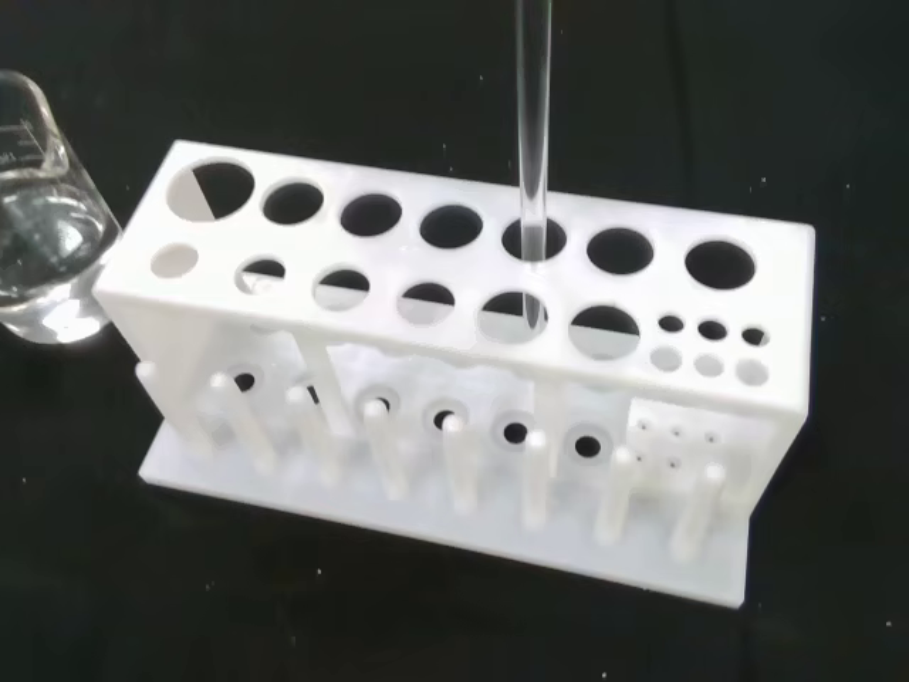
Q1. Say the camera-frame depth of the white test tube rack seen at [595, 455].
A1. Around 33.3 cm

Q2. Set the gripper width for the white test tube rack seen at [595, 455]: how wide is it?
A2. Around 13.1 cm

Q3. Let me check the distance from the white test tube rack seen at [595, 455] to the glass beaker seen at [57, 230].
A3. Around 22.6 cm

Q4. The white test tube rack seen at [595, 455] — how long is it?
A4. Around 22.4 cm

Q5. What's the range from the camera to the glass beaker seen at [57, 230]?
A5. Around 34.0 cm

